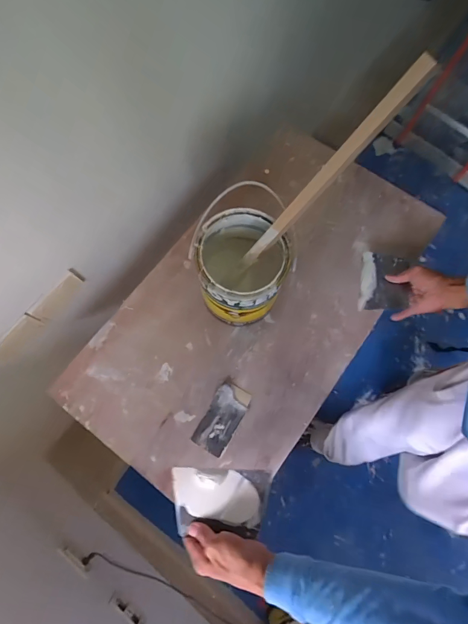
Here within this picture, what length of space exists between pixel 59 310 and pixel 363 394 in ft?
3.62

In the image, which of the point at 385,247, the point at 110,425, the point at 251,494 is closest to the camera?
the point at 251,494

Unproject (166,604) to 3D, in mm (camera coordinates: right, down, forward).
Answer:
(-200, 863, 1019)

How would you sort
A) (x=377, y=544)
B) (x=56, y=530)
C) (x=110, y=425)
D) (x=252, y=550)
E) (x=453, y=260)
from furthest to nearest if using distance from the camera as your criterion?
(x=453, y=260) > (x=377, y=544) > (x=56, y=530) > (x=110, y=425) > (x=252, y=550)

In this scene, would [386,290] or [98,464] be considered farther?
[98,464]

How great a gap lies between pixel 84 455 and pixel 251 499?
942mm

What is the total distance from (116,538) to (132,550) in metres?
0.07

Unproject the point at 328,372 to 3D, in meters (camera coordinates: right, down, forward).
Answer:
(0.197, 0.125, 0.718)

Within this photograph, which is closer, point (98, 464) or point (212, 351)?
point (212, 351)

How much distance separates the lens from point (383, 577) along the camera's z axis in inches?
15.90

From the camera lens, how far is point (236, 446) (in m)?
0.69

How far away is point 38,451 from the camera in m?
1.13

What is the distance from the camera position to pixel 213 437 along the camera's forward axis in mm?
689

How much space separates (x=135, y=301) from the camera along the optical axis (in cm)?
76.9

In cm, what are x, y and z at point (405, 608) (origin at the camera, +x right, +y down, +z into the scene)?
(17.8, 30.7, 35.9)

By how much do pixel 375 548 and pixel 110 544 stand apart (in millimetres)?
900

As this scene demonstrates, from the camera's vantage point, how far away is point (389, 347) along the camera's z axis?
140.7 centimetres

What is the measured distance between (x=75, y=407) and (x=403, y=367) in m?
1.13

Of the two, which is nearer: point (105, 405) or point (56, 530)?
point (105, 405)

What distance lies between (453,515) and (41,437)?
1.15 metres

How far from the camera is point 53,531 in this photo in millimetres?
980

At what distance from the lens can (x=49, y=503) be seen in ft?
3.53

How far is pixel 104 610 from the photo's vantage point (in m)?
0.88
